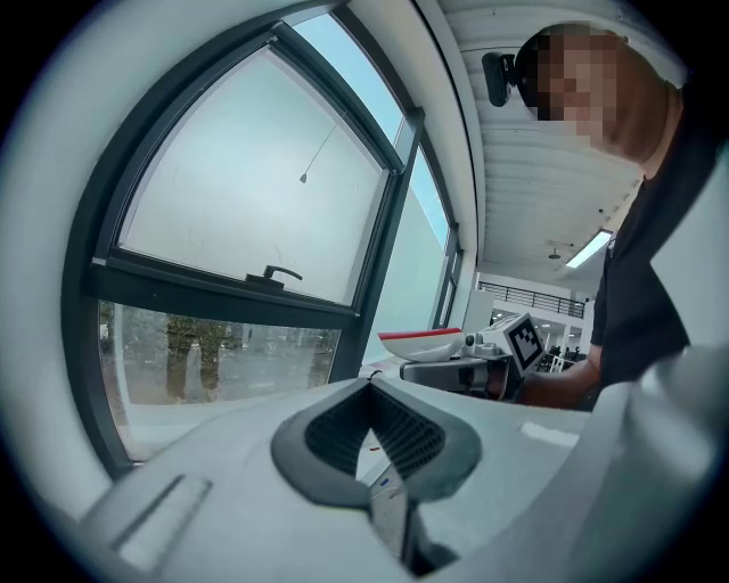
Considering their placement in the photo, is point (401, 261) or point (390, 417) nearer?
point (390, 417)

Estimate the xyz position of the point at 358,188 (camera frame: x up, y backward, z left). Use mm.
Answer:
(473, -703, 41)

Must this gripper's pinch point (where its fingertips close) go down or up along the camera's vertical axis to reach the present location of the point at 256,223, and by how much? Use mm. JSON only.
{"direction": "up", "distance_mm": 248}

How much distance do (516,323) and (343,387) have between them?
7.78 inches

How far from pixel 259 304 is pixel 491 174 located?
2.296 metres

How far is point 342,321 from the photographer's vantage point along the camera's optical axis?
701 millimetres

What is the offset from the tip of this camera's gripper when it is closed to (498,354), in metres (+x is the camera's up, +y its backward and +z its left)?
(-0.021, -0.061, -0.150)

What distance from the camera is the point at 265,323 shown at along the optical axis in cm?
43.7

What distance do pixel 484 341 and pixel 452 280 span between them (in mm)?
2662

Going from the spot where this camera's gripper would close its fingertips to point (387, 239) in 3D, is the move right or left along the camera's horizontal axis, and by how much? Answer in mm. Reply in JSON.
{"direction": "right", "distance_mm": 87}

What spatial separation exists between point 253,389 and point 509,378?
751 millimetres

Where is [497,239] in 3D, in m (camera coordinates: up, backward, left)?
(0.925, -2.486, -2.250)

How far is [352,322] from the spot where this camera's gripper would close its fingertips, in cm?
65.6

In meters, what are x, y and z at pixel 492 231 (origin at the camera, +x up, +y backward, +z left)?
(0.997, -2.337, -2.035)

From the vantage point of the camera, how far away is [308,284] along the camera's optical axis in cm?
59.4

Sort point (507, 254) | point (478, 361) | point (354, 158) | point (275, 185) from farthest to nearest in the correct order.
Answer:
point (507, 254)
point (354, 158)
point (275, 185)
point (478, 361)

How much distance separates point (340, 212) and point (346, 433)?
708 millimetres

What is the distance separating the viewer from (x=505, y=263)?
3071 mm

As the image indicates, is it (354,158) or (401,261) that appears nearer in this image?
(354,158)

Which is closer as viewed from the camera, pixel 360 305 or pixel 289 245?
pixel 289 245

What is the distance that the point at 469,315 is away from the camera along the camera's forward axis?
264.9 centimetres

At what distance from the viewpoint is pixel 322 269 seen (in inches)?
25.12

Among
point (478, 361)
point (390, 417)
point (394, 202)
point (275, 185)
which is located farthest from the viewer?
point (394, 202)

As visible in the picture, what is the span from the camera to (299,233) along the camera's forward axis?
1.740ft

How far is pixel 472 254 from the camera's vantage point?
2.864 metres

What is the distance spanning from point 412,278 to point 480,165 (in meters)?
1.238

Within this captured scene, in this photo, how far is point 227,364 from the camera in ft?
1.459
